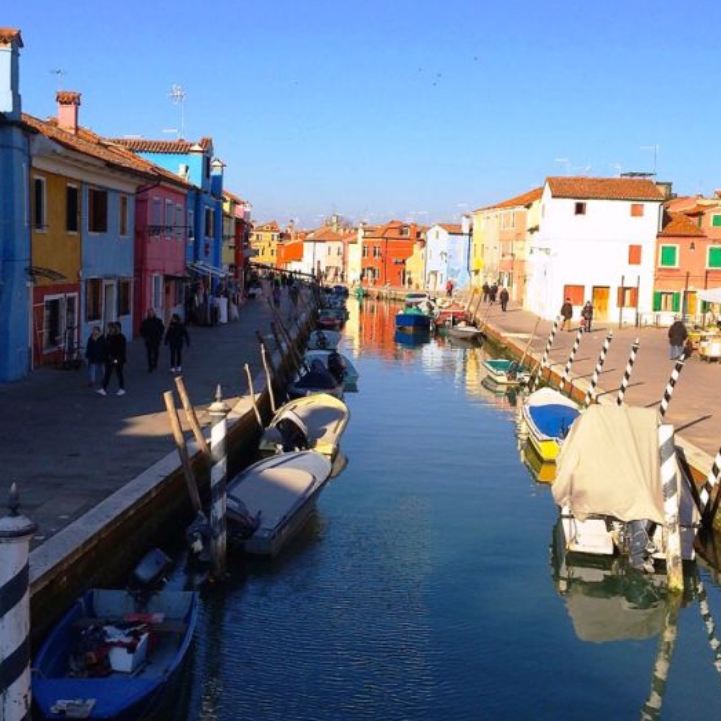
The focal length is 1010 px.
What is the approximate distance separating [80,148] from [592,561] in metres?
17.6

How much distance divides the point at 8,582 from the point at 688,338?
31057mm

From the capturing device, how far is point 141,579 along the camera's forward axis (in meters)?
11.4

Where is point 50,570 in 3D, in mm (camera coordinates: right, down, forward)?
(-2843, 1921, 9375)

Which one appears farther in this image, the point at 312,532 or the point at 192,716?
the point at 312,532

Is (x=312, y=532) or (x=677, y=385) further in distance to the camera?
(x=677, y=385)

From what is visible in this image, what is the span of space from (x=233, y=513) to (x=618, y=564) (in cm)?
512

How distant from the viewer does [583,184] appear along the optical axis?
50.6 meters

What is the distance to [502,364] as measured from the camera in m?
32.7

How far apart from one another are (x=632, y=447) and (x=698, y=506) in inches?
76.5

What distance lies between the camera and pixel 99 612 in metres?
9.46

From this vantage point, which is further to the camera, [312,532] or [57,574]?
[312,532]

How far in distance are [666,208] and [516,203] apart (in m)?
10.6

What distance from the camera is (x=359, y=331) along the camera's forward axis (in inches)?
2183

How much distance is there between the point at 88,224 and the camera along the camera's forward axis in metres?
26.5

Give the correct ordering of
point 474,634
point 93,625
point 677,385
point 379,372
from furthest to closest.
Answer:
point 379,372 > point 677,385 > point 474,634 > point 93,625

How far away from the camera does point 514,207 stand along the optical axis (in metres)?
64.2

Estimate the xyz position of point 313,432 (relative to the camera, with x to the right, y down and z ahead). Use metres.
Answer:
(-0.94, 1.44, 20.34)

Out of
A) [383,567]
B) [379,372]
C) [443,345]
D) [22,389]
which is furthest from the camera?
[443,345]

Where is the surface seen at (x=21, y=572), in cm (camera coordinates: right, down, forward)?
(-227, 142, 685)

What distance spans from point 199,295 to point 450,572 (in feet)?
105

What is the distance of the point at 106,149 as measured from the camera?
32324mm

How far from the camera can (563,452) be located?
45.4ft
